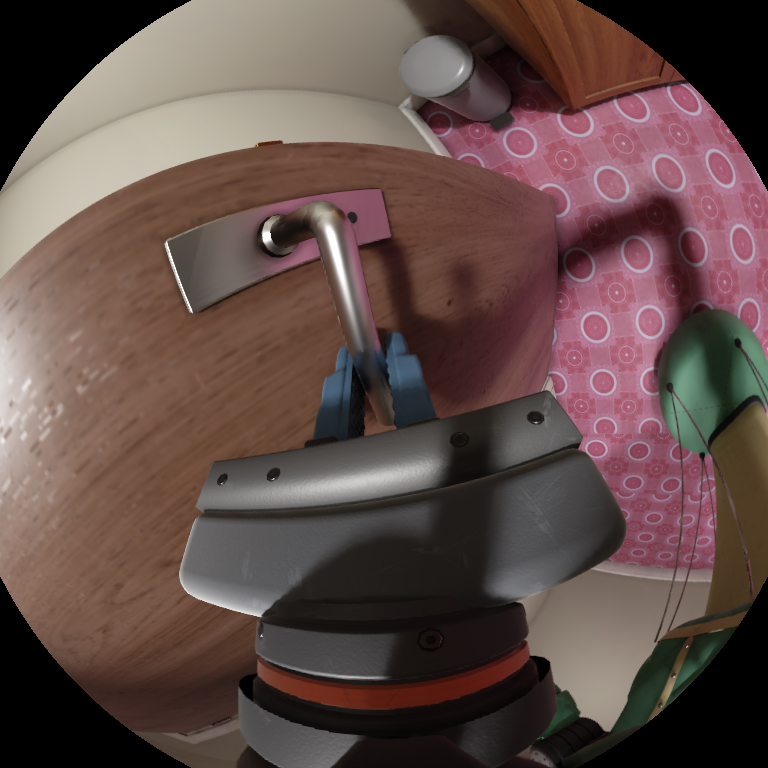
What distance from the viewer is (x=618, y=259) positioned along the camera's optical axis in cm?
56.9

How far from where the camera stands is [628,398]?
771 millimetres

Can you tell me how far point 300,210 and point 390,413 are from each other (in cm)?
11.1

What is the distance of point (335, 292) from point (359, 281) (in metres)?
0.01

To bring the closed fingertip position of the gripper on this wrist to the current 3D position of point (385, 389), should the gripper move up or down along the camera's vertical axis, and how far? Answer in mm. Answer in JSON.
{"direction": "down", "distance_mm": 21}

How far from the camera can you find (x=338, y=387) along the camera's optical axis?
0.11 meters

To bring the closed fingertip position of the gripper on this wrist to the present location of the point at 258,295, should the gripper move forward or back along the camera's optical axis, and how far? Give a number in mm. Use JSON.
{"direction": "back", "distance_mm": 24}

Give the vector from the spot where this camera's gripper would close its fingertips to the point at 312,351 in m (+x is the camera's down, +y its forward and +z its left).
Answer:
(-0.003, 0.013, 0.041)

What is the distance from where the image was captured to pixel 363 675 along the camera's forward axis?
0.02 meters

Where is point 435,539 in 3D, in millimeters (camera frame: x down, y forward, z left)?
(29, 41, -9)

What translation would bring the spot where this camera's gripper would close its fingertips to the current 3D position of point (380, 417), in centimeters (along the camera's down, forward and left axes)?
(3.8, -0.4, -0.4)

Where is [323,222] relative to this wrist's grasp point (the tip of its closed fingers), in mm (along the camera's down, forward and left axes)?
(-42, -69, 17)

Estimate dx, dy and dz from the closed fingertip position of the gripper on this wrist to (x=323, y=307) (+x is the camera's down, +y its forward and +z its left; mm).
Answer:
(-31, 9, 34)

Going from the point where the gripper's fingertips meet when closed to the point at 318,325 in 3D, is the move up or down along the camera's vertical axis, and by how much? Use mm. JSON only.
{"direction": "up", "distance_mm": 20}

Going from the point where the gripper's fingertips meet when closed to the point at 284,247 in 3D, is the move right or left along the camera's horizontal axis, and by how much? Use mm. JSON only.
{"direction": "left", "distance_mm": 47}

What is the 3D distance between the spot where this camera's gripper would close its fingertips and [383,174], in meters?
0.14

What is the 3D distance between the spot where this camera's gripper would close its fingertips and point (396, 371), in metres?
0.04

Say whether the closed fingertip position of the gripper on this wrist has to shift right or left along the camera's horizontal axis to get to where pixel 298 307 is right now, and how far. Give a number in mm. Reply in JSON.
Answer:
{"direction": "left", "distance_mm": 46}

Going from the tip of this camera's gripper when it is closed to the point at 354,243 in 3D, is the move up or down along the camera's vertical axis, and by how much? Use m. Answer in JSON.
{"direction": "up", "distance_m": 0.036}
